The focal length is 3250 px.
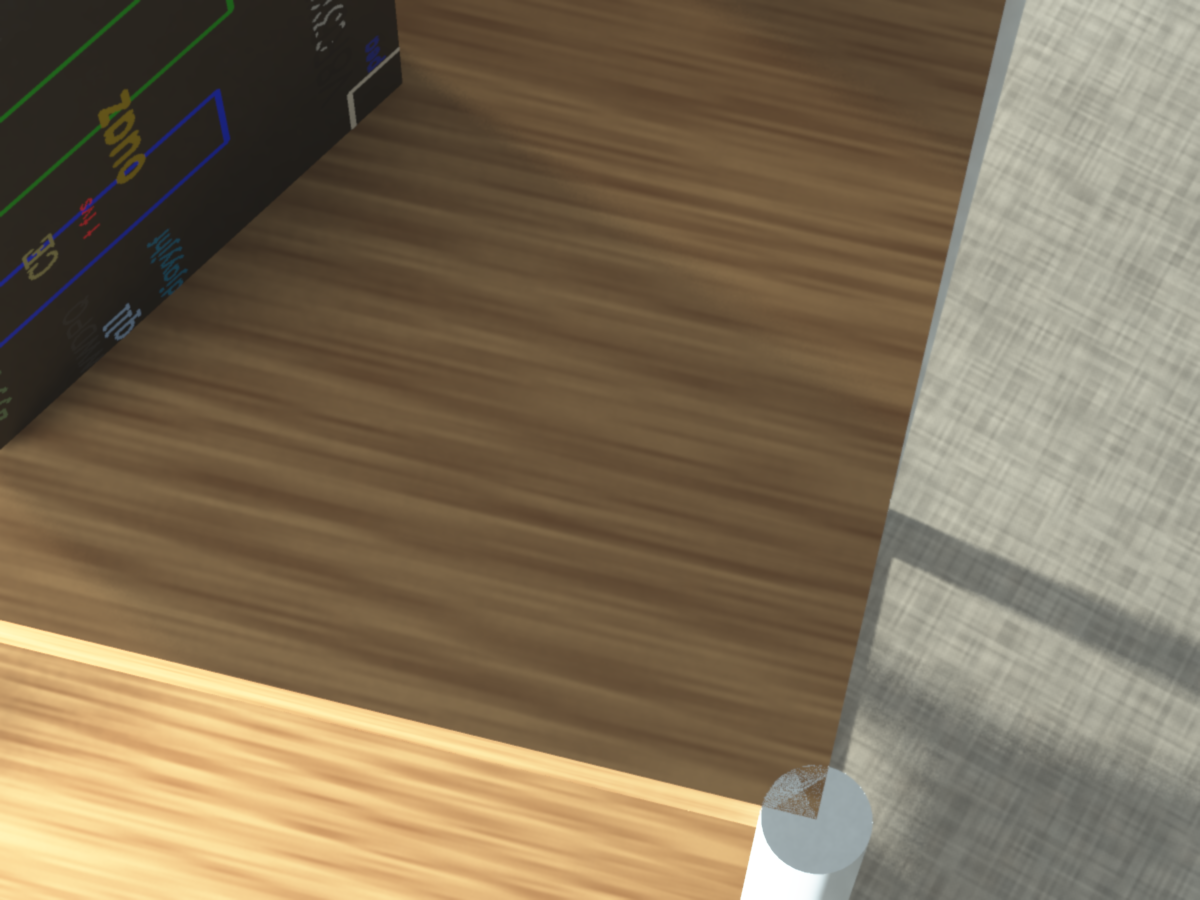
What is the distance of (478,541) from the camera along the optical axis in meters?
0.53

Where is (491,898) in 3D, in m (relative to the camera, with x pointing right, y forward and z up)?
(-0.025, 0.735, -0.101)

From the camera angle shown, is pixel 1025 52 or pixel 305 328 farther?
pixel 1025 52

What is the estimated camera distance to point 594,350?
0.54m

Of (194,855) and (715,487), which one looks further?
(194,855)

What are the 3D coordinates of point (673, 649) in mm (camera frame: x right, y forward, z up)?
(12, 522, -32)

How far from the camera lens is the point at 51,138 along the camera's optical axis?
0.47 metres

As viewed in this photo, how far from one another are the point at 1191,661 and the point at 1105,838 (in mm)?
79

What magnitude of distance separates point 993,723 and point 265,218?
72.7cm

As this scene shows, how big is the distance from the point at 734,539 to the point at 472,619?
45mm

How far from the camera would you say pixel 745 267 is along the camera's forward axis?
54.7cm

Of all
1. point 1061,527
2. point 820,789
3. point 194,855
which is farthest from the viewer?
point 1061,527

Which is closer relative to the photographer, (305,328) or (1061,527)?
(305,328)

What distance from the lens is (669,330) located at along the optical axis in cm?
54.3

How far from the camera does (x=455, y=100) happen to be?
1.831 ft

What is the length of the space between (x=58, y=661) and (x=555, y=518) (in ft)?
0.84

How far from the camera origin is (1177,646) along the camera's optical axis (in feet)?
4.08

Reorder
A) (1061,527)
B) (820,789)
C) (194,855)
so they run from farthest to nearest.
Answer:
(1061,527) → (194,855) → (820,789)

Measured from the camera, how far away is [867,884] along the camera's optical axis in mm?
1208

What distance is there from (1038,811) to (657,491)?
716mm

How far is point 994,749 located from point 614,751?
730 millimetres

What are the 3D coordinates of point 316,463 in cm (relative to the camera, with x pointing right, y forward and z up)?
(-4.7, 53.3, -0.2)

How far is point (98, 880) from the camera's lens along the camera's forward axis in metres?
0.73
